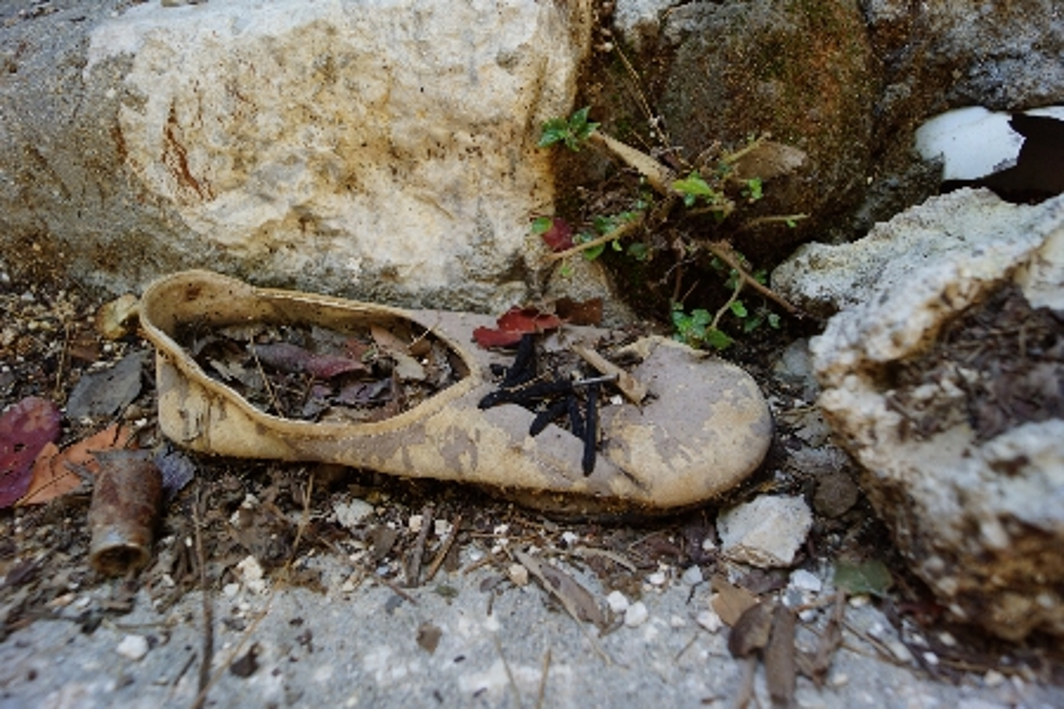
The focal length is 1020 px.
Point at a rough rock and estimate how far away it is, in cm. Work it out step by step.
Position in the image: (909, 251)
Opposite edges: (783, 296), (1050, 211)
Apparent size = √((1050 - 783)² + (296 - 211)²) = 280 px
Physical size ≈ 11.8 cm
Depth = focal length · physical size / apparent size = 1020 · 11.8 / 280 = 43.0 cm
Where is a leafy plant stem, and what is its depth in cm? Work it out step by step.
Position in the image: (748, 277)
Opposite edges: (708, 242), (800, 317)
Apparent size = √((800 - 708)² + (317 - 242)²) = 119 px
Physical size ≈ 5.1 cm
Depth = focal length · physical size / apparent size = 1020 · 5.1 / 119 = 43.7 cm
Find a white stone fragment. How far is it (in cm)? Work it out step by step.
Position in the image: (764, 530)
Opposite edges: (722, 542), (812, 518)
Apparent size = √((812 - 722)² + (542 - 518)²) = 93 px
Physical size ≈ 3.4 cm
Depth = focal length · physical size / apparent size = 1020 · 3.4 / 93 = 37.3 cm
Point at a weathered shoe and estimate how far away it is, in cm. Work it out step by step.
Position in the image: (452, 424)
Opposite edges: (159, 362), (760, 457)
Apparent size = √((760 - 159)² + (457 - 362)²) = 608 px
Physical size ≈ 23.4 cm
Depth = focal length · physical size / apparent size = 1020 · 23.4 / 608 = 39.3 cm
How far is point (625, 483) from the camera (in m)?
0.379
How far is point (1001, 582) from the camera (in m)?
0.315
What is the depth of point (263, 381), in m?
0.442
